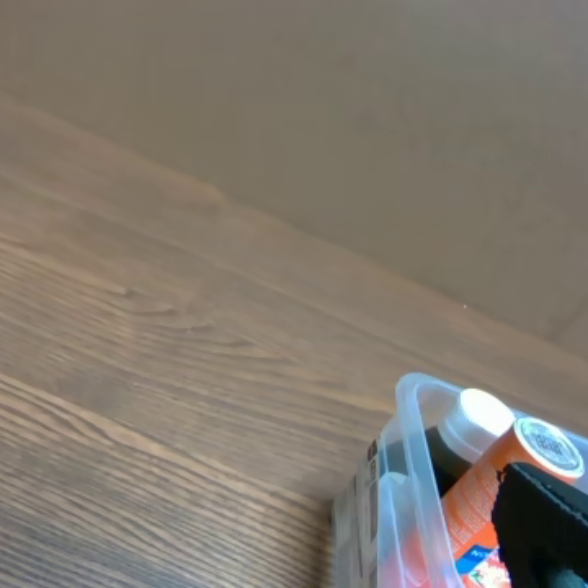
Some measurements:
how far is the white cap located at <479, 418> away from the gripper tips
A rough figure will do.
18 cm
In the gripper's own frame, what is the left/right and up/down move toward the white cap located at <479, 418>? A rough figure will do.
right by 11 cm and down by 8 cm
